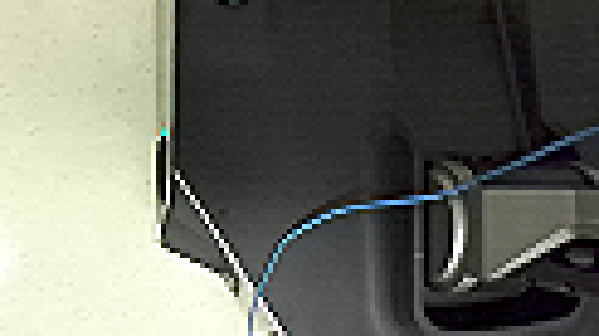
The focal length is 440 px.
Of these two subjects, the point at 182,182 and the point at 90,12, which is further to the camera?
the point at 90,12

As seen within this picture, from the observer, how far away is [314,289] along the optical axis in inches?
16.07

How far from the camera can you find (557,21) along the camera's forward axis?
0.53 metres

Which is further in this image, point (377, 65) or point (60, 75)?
point (60, 75)

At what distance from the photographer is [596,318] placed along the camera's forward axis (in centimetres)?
48.9

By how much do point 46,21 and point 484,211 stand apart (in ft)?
2.14

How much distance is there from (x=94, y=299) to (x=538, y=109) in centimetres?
65.2

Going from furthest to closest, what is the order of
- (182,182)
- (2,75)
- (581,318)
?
(2,75) > (581,318) > (182,182)

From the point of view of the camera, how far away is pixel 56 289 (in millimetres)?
656

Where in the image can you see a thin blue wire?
(328, 216)

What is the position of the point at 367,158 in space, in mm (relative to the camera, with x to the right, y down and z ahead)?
(68, -10, 435)

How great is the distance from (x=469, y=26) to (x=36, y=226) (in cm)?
64.9

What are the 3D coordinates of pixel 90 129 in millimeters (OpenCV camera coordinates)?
(-304, -57, 673)

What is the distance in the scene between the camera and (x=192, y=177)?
40.8 cm

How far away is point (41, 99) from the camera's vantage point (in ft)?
2.17

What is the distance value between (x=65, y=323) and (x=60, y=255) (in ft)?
0.32

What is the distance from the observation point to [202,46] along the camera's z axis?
0.42m

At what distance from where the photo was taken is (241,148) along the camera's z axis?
0.42 metres
